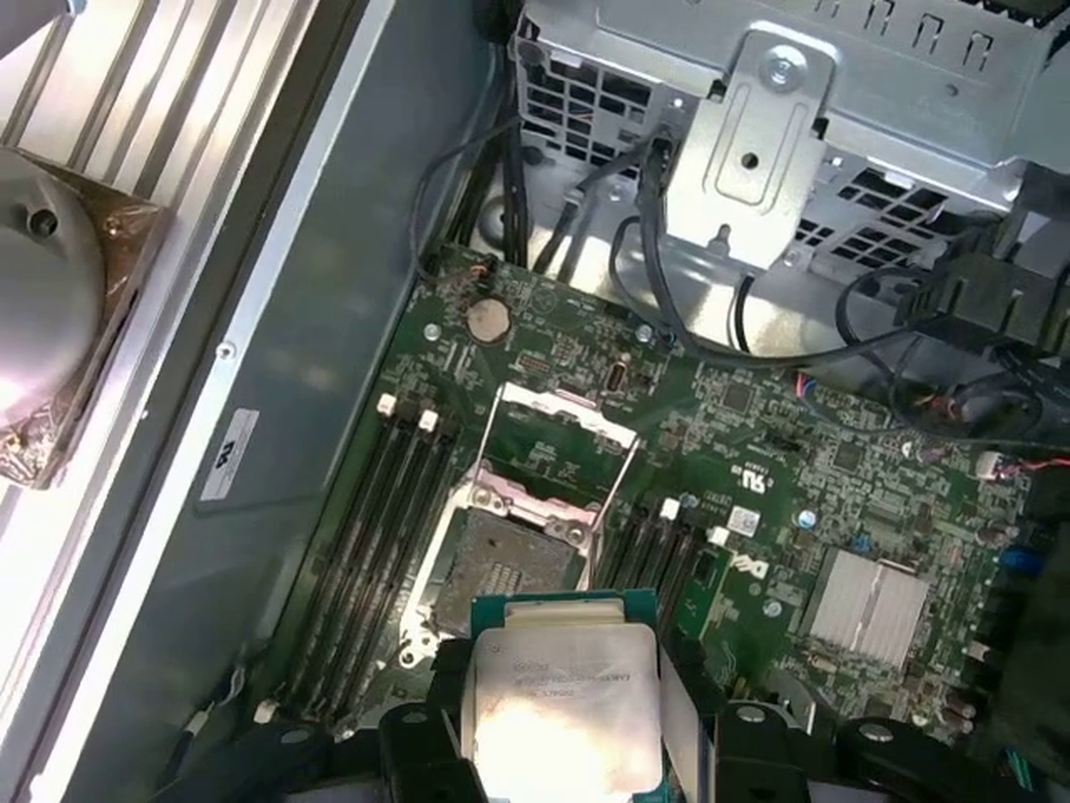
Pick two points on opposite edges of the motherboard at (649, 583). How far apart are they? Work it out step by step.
True span ≈ 30.8 cm
Edges: (343, 465), (973, 708)
Span in the image = √((973 - 343)² + (708 - 465)²) = 675 px
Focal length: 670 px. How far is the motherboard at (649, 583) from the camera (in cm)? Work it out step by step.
Depth = focal length · true span / span in the image = 670 · 30.8 / 675 = 30.6 cm
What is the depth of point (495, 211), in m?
0.34
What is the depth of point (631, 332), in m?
0.32
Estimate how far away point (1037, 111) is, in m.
0.22
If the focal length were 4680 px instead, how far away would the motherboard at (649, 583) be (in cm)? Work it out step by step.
Depth = focal length · true span / span in the image = 4680 · 30.8 / 675 = 213.5 cm
